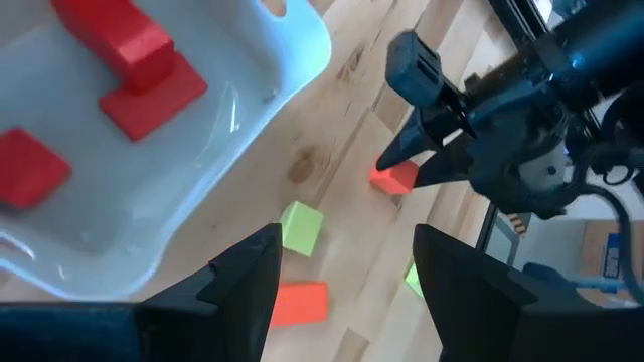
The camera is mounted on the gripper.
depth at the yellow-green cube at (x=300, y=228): 25.5 centimetres.
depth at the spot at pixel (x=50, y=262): 18.6 centimetres.
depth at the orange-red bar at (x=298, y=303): 25.1 centimetres.
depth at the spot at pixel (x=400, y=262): 33.6 centimetres.
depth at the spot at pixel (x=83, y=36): 19.1 centimetres.
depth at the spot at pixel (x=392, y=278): 32.7 centimetres.
